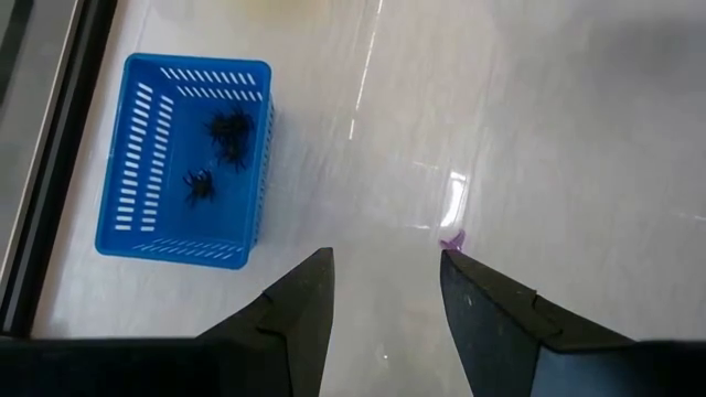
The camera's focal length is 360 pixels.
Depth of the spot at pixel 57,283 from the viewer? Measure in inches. 12.4
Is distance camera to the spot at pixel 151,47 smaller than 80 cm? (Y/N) Y
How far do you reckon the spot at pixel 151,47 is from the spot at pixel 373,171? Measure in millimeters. 238
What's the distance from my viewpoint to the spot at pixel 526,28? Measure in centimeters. 31.3
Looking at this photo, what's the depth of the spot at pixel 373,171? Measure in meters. 0.309
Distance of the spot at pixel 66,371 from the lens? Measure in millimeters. 35
